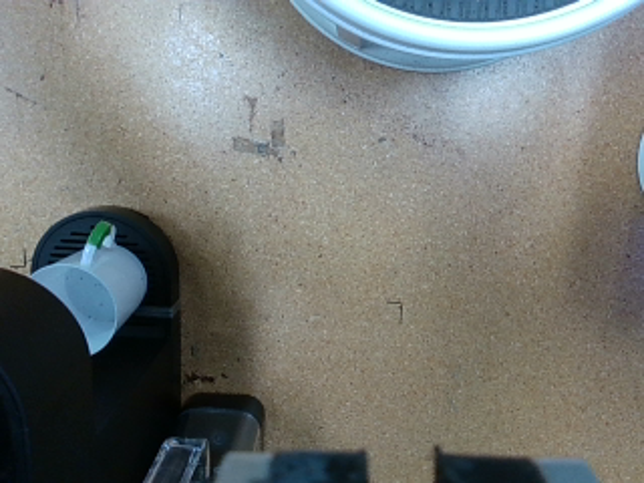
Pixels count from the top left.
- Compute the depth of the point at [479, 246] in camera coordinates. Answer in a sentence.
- Measured from the camera, the point at [479, 246] is 21.4 inches away.
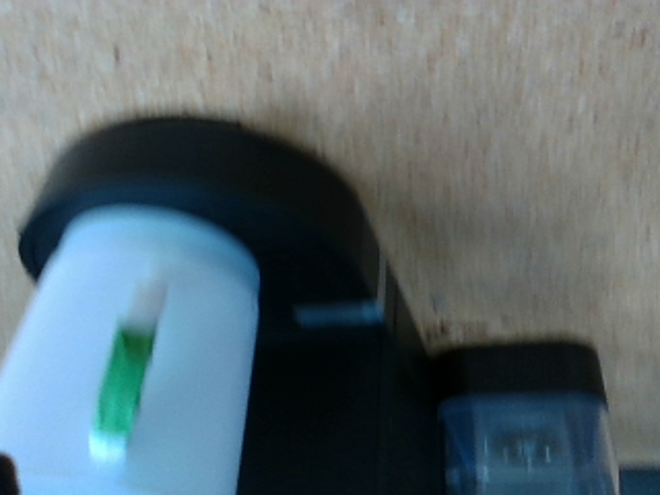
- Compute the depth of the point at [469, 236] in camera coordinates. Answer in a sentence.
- Measured from the camera, the point at [469, 236] is 9.3 inches away.
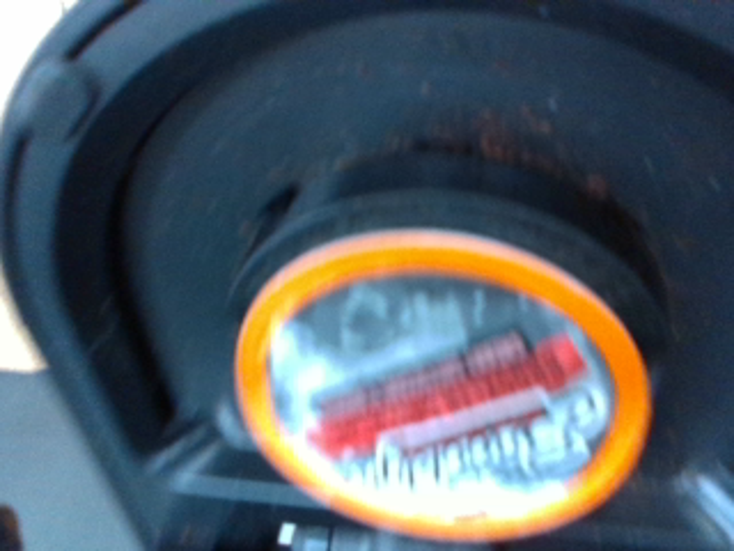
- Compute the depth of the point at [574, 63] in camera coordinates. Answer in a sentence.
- Measured from the camera, the point at [574, 63] is 2.7 inches away.
